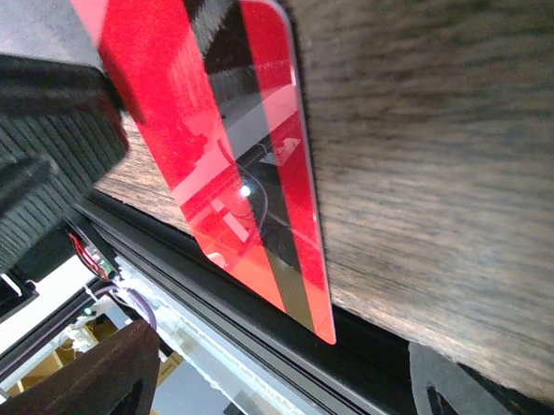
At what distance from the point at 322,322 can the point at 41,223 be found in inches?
2.78

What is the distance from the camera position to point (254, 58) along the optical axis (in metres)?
0.05

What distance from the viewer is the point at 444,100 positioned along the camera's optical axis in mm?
33

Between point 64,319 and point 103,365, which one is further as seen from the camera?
point 64,319

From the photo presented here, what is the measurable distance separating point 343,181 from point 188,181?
0.05m

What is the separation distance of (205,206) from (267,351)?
0.279 ft

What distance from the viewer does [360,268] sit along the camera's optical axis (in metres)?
0.06

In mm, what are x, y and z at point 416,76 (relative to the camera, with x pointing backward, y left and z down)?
(-34, -13, -12)

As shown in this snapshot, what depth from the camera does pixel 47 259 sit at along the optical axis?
36.6 cm

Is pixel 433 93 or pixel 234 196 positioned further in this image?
pixel 234 196

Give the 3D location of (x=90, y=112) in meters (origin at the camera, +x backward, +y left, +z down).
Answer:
(-0.071, 0.037, -0.019)

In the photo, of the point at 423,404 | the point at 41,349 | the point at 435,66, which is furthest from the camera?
the point at 41,349

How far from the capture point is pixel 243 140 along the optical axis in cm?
6.1

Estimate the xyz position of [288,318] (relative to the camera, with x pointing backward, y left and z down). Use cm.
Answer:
(-13.2, -0.4, 4.0)

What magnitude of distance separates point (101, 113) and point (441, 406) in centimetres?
9.5

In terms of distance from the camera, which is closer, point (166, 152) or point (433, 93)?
point (433, 93)

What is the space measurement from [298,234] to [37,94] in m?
0.06

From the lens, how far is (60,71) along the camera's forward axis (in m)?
0.08

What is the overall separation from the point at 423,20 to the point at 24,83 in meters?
0.07

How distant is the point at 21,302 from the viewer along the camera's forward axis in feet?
1.15

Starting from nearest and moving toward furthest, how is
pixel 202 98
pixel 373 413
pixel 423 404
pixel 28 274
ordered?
pixel 202 98
pixel 423 404
pixel 373 413
pixel 28 274

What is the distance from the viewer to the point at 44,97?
0.07m

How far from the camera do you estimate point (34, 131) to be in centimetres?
6.8
